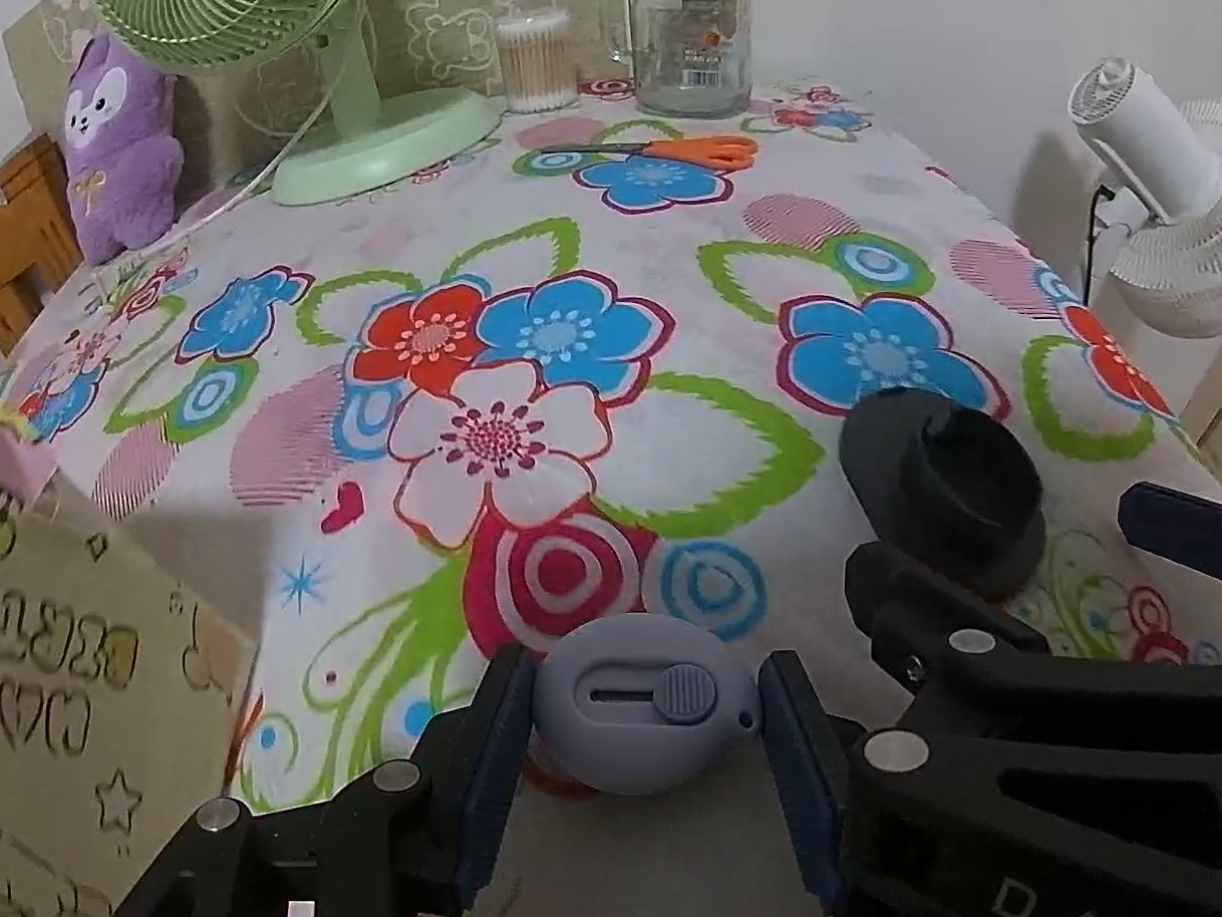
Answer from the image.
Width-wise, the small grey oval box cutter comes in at 40 mm.
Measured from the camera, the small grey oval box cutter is 115 mm away.
